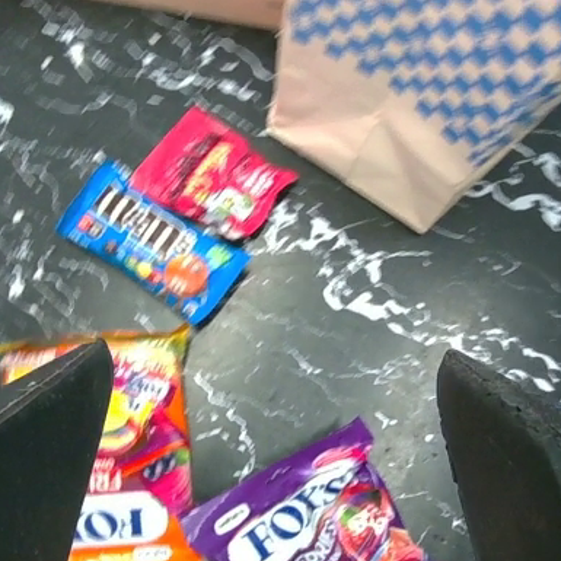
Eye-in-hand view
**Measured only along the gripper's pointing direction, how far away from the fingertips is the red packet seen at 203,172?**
271 mm.

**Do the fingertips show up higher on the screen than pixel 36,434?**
Yes.

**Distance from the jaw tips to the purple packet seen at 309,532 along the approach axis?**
27 mm.

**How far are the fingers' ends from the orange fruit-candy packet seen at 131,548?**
277 mm.

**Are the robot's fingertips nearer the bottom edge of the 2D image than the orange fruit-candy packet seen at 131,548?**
No.

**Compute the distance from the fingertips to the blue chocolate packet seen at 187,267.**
271 mm.

